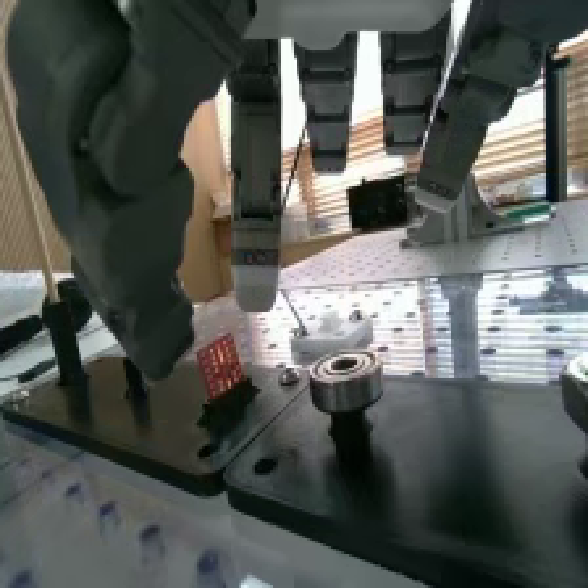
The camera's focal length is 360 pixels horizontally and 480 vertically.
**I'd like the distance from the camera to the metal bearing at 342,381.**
It's 4.3 inches away.

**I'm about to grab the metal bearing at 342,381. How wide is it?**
Just about 0.9 inches.

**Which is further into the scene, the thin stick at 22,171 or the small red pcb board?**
It's the thin stick.

